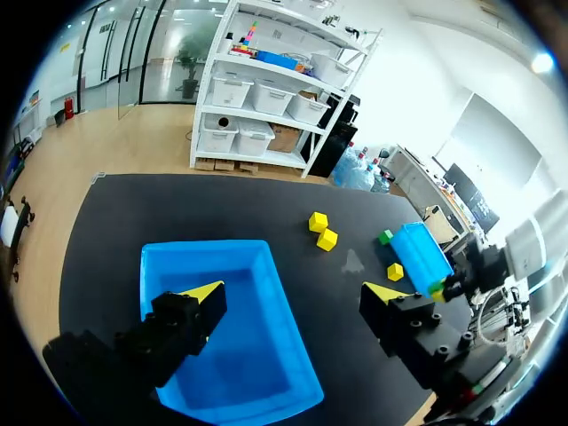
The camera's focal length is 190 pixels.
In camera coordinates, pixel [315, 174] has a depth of 6.7ft.
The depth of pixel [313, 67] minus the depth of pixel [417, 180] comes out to -4.7ft.
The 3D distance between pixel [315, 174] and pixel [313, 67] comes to 3.8ft.
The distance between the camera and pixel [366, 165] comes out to 5.9ft.
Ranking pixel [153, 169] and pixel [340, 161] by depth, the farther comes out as pixel [340, 161].
